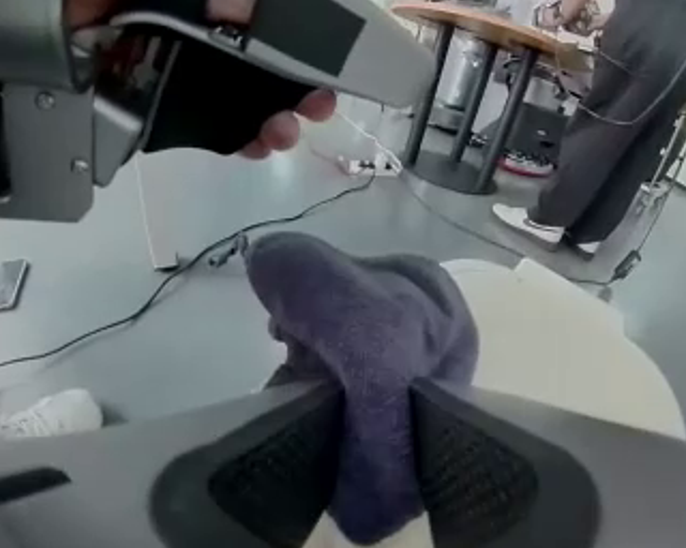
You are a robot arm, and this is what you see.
Nearer to camera: point (560,212), or point (573,138)?
point (573,138)

Guess how far point (371,204) is from the lens. I need it in millimetres.
1164

Could you work out the distance between point (371,204) and point (179,225)? I need it in millimetres.
658

